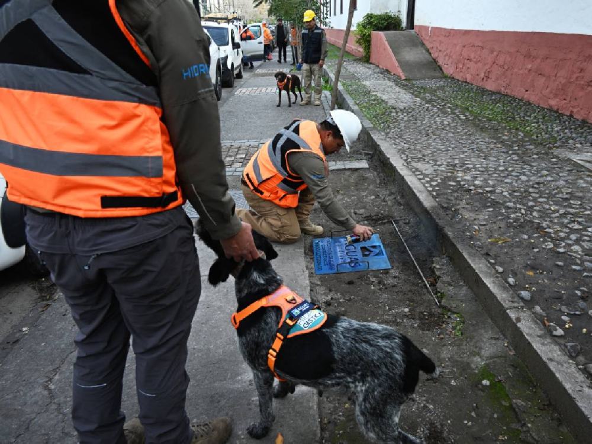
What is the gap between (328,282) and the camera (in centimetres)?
411

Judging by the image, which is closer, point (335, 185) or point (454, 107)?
point (335, 185)

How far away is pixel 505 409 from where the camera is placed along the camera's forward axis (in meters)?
2.64

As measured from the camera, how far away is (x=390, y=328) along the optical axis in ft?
7.21

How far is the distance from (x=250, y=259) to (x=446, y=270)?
269cm

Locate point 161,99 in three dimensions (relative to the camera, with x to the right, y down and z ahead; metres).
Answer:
(-0.48, -0.43, 1.53)

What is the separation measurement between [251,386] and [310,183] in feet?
6.41

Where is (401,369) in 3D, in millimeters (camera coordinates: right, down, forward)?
(498, 697, 2041)

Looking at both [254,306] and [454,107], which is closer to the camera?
[254,306]

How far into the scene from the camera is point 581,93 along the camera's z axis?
7.80 meters

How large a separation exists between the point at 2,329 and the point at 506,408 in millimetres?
3805

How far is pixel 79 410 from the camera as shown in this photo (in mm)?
1930

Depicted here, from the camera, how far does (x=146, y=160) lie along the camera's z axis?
151 cm

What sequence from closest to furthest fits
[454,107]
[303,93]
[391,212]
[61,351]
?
[61,351] → [391,212] → [454,107] → [303,93]

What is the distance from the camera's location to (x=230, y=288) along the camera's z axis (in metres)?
3.88

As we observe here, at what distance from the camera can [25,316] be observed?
369cm

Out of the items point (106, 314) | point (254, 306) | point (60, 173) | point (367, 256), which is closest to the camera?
point (60, 173)

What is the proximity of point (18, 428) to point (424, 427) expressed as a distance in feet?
7.86

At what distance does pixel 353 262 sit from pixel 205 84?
9.97 feet

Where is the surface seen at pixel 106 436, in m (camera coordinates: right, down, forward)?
(-0.86, 0.97, 1.96)

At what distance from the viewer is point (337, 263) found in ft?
14.3

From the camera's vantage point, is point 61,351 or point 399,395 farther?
point 61,351

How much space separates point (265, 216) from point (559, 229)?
2952 millimetres
